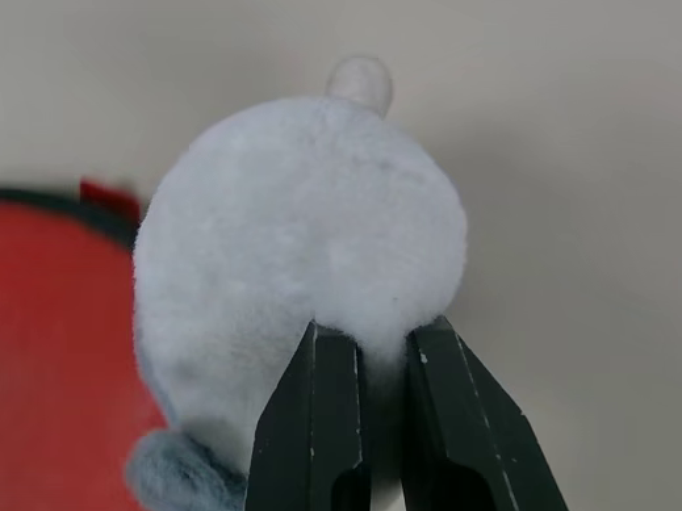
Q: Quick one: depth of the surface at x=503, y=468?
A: 6.2 centimeters
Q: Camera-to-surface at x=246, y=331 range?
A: 9.3 centimeters
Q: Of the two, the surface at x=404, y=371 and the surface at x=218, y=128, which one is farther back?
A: The surface at x=218, y=128
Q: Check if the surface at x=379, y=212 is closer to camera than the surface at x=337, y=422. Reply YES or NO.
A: NO
